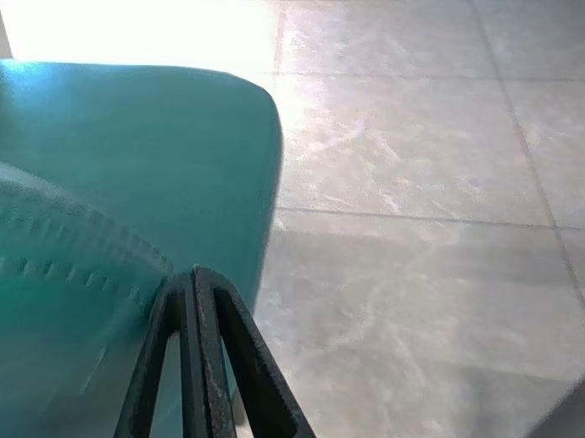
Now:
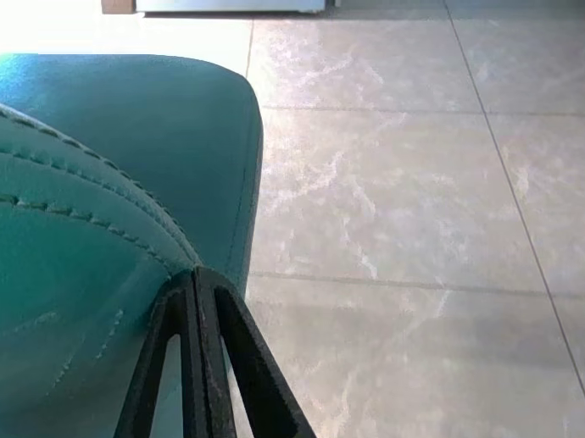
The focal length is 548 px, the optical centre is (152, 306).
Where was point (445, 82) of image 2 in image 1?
[464, 53]
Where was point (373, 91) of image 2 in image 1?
[396, 61]
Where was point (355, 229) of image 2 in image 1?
[379, 174]
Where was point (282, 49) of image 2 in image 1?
[312, 24]
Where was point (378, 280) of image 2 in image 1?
[400, 215]
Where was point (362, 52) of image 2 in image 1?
[386, 28]
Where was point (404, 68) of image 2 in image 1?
[426, 41]
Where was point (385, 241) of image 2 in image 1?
[406, 184]
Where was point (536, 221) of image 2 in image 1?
[544, 168]
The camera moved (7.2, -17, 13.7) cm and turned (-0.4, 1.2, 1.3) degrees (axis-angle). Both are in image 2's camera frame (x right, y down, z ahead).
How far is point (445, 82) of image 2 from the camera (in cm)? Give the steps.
In image 1: (464, 53)
Lens distortion: small
With the camera's turn undone = (464, 53) rotated by (0.4, -1.2, -1.3) degrees = (444, 44)
Shift in y = 44 - 82 = -38 px
Pixels from centre = 44 - 306 = -262 px
Depth = (focal length * move down - pixels from centre * move ahead) / shift = (548 * (-17) - (-262) * 13.7) / (-38) = (-9316 - (-3589.4)) / (-38) = -5726.6 / (-38) = 150.7 cm
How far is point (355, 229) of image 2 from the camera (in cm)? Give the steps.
In image 1: (379, 174)
Lens distortion: small
With the camera's turn undone = (379, 174) rotated by (0.4, -1.2, -1.3) degrees = (363, 166)
Shift in y = 166 - 229 = -63 px
Pixels from centre = 166 - 306 = -140 px
Depth = (focal length * move down - pixels from centre * move ahead) / shift = (548 * (-17) - (-140) * 13.7) / (-63) = (-9316 - (-1918)) / (-63) = -7398 / (-63) = 117.4 cm
